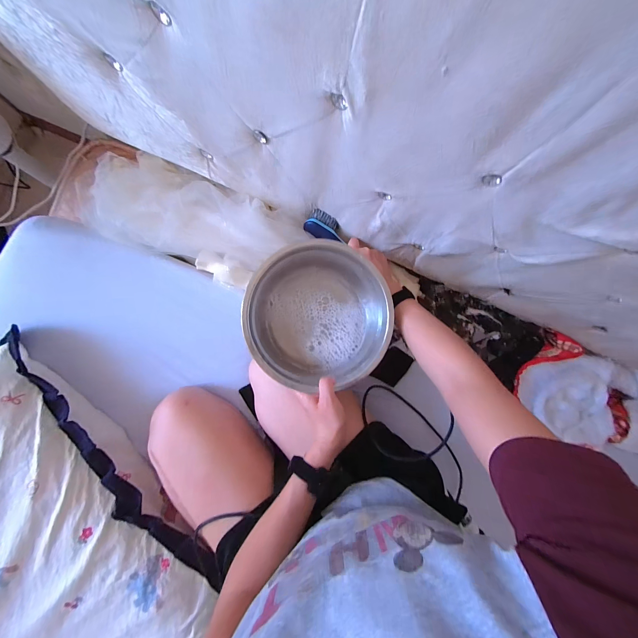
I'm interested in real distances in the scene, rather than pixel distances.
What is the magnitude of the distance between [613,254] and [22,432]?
88.1 cm

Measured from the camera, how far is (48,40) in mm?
350

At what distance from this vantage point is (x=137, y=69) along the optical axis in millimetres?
354

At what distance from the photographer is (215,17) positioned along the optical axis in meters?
0.27

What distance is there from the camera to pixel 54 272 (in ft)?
1.60

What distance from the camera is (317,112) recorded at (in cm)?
33.1

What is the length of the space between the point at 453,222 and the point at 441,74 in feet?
0.68

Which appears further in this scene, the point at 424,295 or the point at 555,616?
the point at 424,295

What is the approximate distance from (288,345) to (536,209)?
1.267ft

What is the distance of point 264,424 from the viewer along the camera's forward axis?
50.2 centimetres

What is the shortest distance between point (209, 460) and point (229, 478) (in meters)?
0.05

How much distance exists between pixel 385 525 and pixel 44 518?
500 mm

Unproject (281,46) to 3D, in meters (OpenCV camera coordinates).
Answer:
(-0.037, -0.270, 0.276)

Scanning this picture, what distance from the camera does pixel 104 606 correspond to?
0.43m

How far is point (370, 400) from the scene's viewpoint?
54.1 centimetres

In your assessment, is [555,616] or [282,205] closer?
[555,616]

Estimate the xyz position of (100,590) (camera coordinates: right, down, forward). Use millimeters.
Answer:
(-333, 413, 425)

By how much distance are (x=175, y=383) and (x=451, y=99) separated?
0.59 metres

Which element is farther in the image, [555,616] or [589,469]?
[589,469]

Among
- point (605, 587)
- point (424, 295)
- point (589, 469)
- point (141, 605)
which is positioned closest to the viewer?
point (605, 587)

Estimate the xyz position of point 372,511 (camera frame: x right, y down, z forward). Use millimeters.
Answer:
(60, 218, 316)

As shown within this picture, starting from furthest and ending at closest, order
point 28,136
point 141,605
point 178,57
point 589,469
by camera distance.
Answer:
point 28,136, point 141,605, point 178,57, point 589,469

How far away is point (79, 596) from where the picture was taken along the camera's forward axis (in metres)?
0.42
